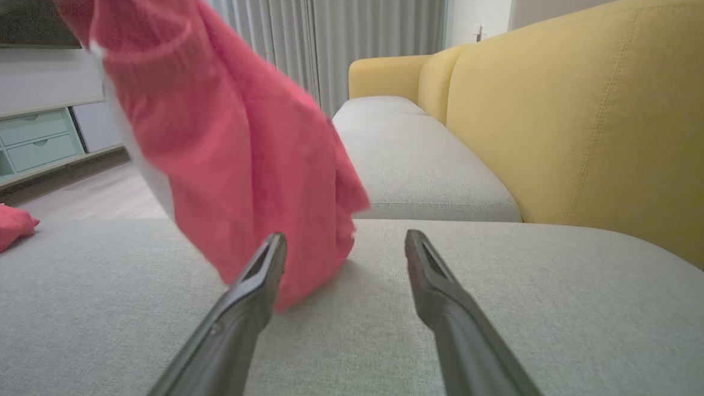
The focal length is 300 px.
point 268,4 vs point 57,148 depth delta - 1.57m
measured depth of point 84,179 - 1.95m
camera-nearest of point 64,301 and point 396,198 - Point 64,301
